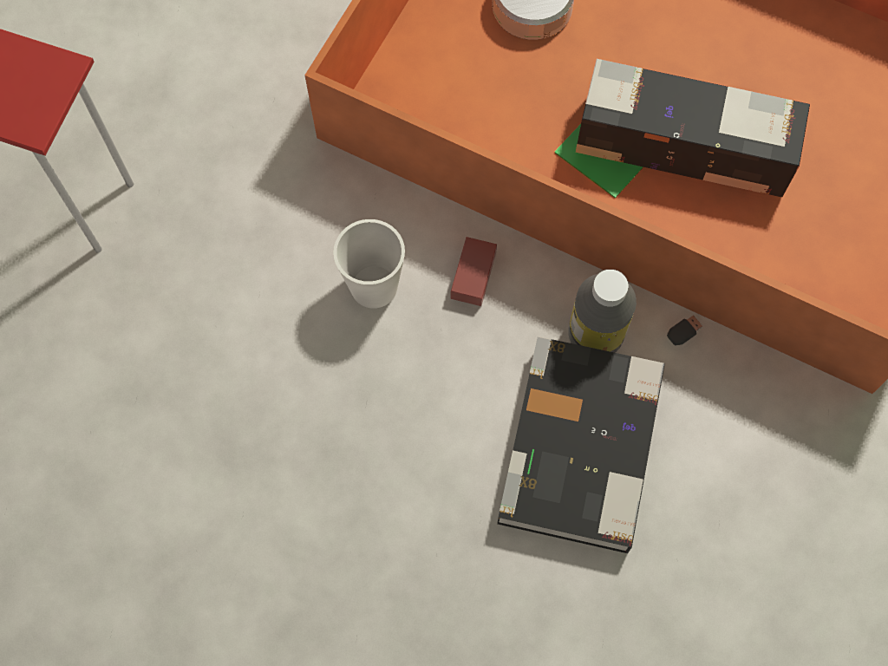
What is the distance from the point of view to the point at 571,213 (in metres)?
1.183

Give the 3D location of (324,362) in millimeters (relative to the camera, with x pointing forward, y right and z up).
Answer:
(1224, -114, -29)

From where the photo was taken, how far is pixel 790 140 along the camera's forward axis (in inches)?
48.13

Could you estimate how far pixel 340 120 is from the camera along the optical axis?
1244 mm

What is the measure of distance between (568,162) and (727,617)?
0.469 meters

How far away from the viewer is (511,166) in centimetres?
116.2

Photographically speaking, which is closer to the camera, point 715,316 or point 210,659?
point 210,659

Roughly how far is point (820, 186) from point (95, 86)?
747 mm

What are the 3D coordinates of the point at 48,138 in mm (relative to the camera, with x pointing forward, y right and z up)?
(1050, -324, 159)

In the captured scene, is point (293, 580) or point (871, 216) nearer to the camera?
point (293, 580)

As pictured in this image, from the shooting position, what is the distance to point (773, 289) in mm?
1123

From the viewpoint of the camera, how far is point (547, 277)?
1254mm

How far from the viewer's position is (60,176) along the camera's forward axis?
1.294 m

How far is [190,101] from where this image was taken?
4.341 feet

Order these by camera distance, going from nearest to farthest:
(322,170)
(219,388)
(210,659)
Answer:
1. (210,659)
2. (219,388)
3. (322,170)

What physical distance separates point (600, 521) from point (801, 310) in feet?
0.846

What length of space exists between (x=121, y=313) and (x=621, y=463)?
49.8 cm
